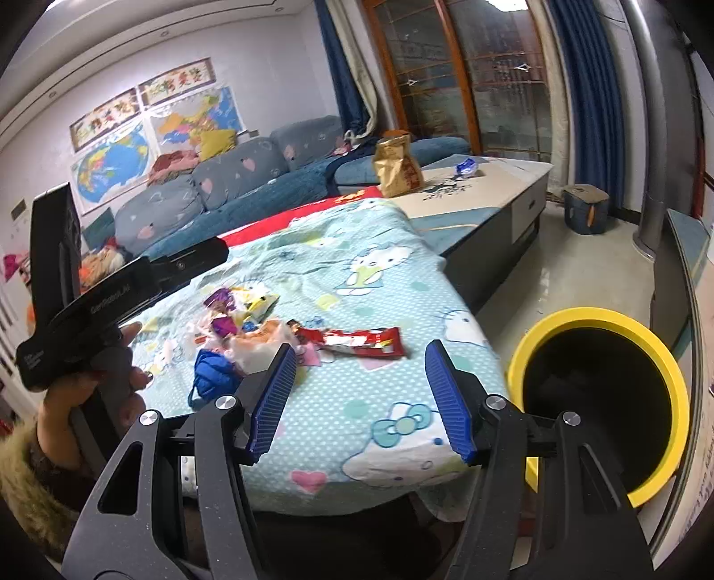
In the actual world, the spot at pixel 146,237 is how far from the cartoon-cat blanket at 358,277? [metres] Answer in a sentence.
It comes to 2.53m.
In the actual world, the long red snack wrapper at 352,341 is how far from the spot at pixel 359,159? [metres] Answer in a sentence.
It comes to 2.06m.
In the actual world, the spot at pixel 171,235 is how far from the spot at pixel 205,177? [metres] Answer in a sentence.
It comes to 0.74m.
In the actual world, the spot at pixel 250,134 is how far from the spot at pixel 251,76? [metres] Answer in a sentence.
It comes to 0.77m.
How much distance separates the camera from the cartoon-cat blanket at 358,277? [metres] Tell me briefly.
0.39m from the camera.
is the long red snack wrapper at 352,341 behind the spot at pixel 205,177 depth-wise
Yes or no?
no
Who is nearer to the camera, the spot at pixel 146,237 or the spot at pixel 250,134? Answer in a sentence.
The nearer one is the spot at pixel 146,237.
